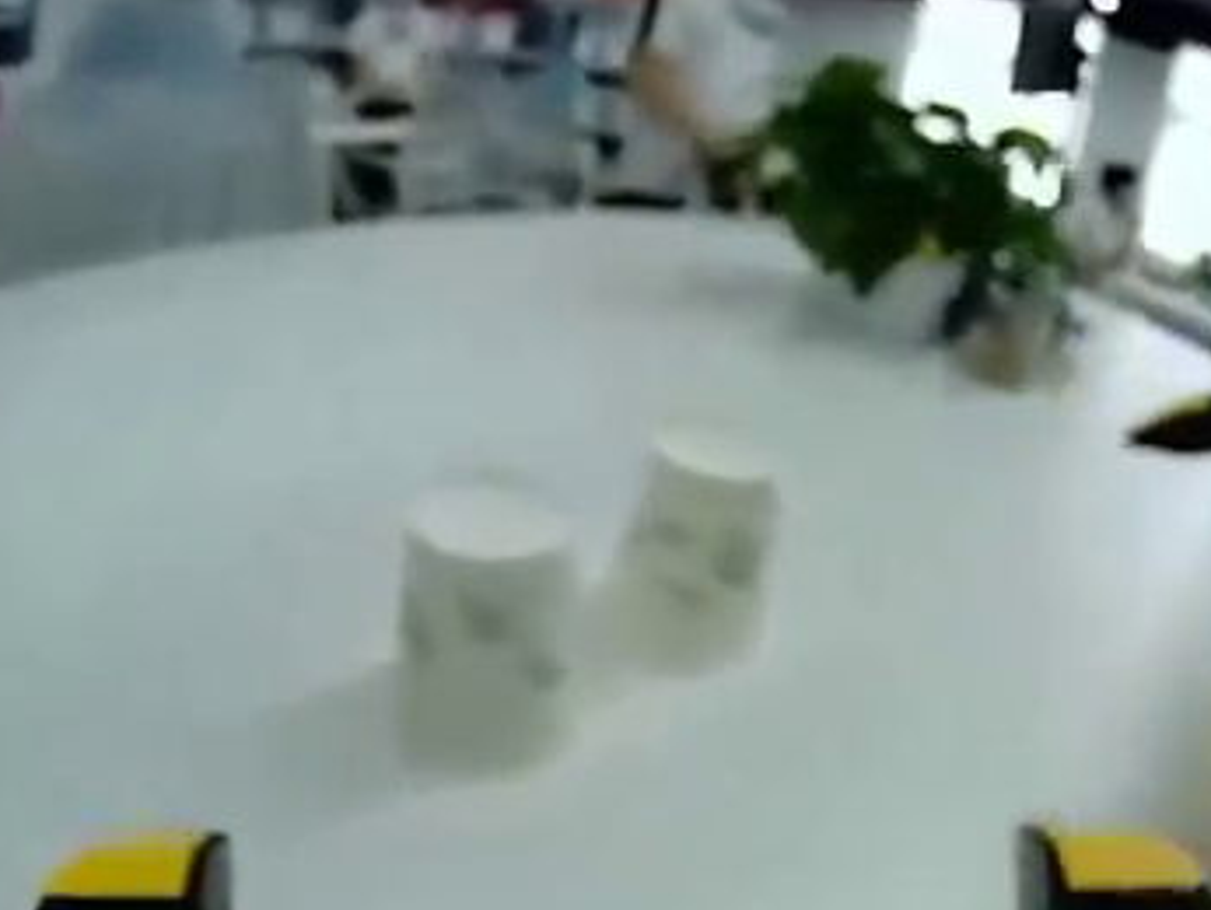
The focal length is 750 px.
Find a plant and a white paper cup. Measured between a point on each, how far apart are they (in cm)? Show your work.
Plant: pixel (883, 183), depth ≈ 63.5 cm
White paper cup: pixel (484, 621), depth ≈ 21.8 cm
Offset in the image plane ≈ 46.9 cm
Depth offset = 63.5 − 21.8 = 41.7 cm
Straight-line distance = √(offset in the image plane² + depth offset²) = √(46.9² + 41.7²) = 62.8 cm
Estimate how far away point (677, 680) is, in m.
0.29
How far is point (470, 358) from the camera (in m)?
0.56
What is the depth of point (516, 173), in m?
2.40
